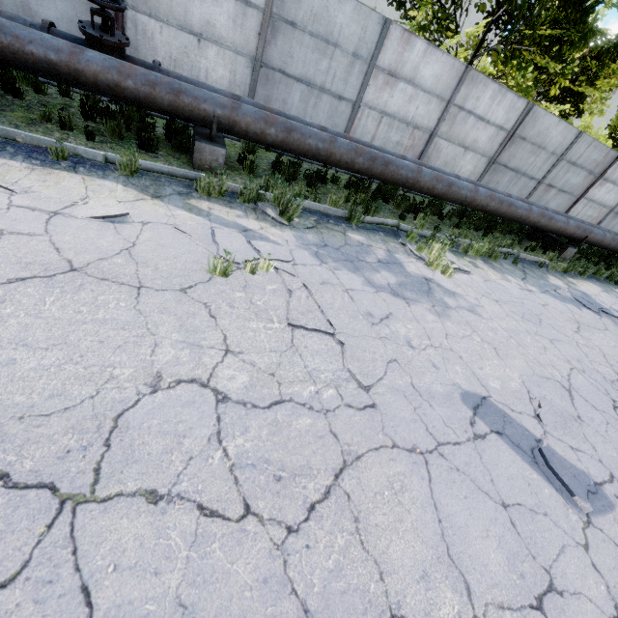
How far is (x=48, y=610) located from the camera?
1.40 meters

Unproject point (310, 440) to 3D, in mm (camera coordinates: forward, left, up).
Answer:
(2471, -12, -1054)

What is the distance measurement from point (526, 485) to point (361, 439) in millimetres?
1671

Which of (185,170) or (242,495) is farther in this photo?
(185,170)

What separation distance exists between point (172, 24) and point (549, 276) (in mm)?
11445

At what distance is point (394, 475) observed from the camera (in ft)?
8.16

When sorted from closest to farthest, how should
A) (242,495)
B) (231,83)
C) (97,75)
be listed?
(242,495) → (97,75) → (231,83)

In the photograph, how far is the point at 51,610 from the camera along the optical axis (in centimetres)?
140

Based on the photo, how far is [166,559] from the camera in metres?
1.66

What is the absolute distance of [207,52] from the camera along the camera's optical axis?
718cm

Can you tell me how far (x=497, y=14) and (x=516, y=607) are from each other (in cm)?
1580

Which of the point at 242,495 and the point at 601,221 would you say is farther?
the point at 601,221

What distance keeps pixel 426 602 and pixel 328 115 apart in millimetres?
10027

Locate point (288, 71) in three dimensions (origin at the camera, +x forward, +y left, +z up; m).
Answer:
(7.86, 0.53, 6.03)

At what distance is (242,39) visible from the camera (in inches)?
283

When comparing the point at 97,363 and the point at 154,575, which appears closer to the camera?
the point at 154,575

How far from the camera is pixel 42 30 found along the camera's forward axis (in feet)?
16.2

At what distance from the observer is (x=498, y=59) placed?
10820 millimetres

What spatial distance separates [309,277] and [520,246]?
980 cm

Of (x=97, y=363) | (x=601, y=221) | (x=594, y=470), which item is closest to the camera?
(x=97, y=363)

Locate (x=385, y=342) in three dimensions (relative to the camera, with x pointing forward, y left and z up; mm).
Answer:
(3816, -948, -411)

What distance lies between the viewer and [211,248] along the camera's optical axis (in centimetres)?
409

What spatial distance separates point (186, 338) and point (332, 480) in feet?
5.65
